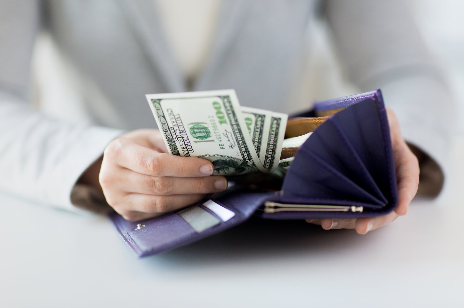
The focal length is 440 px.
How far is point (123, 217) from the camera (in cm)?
42.1
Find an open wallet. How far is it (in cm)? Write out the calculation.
Location: (305, 185)
Edges: (131, 247), (388, 140)
Size in the image = sqrt((388 - 131)^2 + (247 - 140)^2) = 278 px
True size ≈ 20.5 cm
Depth = focal length * true size / size in the image = 440 * 20.5 / 278 = 32.4 cm
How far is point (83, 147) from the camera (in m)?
0.466
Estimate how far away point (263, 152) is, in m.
0.371
